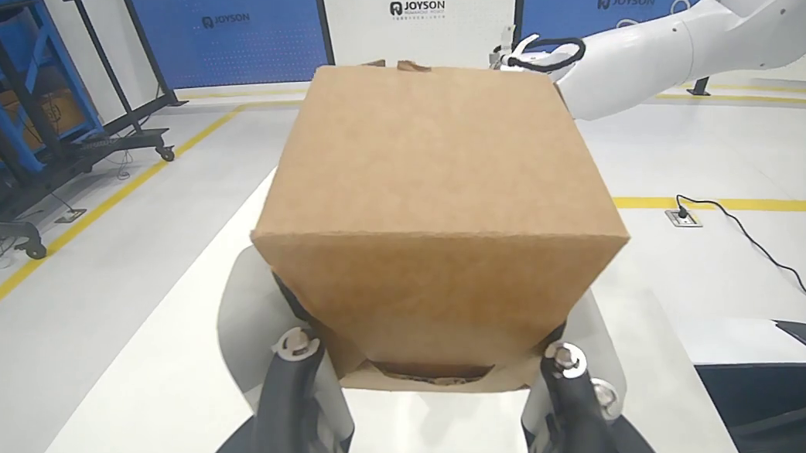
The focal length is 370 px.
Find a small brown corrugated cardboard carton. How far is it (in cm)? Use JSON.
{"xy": [441, 216], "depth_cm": 7.4}
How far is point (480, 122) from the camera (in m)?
0.09
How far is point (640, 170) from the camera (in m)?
1.93
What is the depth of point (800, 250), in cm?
139.9
